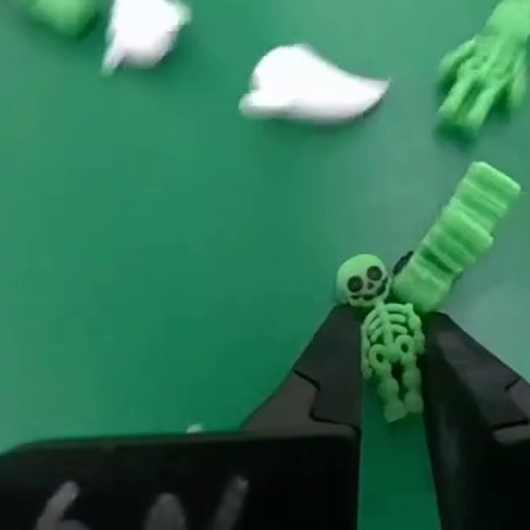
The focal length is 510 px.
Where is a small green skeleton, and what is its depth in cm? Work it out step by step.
Position in the image: (392, 325)
Edge pixels: (363, 254), (411, 412)
Size in pixels = sqrt((411 - 363)^2 + (412 - 254)^2) = 165 px
Actual size ≈ 3.7 cm
Distance = focal length * actual size / size in pixels = 510 * 3.7 / 165 = 11.4 cm
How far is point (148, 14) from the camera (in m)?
0.137
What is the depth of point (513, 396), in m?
0.072
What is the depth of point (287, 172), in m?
0.133
